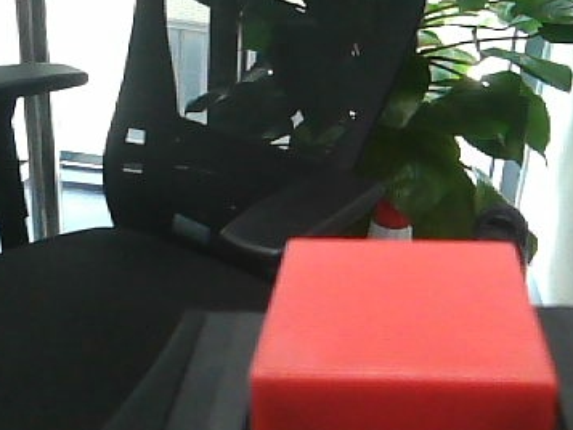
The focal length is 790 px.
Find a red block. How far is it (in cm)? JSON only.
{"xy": [406, 384], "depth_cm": 7.8}
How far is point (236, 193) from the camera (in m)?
1.23
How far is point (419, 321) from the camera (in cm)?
8.5
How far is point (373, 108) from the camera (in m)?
1.14
